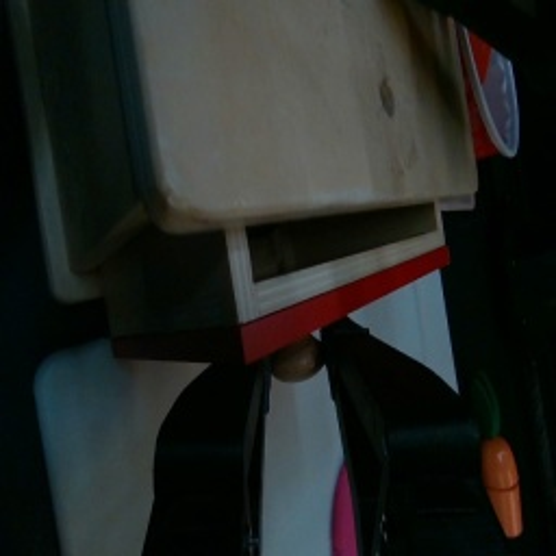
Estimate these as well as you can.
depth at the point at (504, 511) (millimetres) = 315
